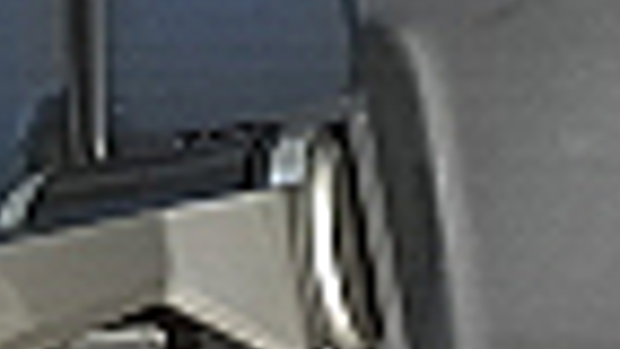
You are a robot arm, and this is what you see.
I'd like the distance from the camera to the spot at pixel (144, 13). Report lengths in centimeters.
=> 50.2
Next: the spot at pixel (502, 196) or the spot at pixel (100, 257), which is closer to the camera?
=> spot at pixel (100, 257)
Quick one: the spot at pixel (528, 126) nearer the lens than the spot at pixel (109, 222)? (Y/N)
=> N
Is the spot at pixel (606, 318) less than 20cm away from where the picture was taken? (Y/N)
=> N
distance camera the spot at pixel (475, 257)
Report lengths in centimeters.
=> 38.4
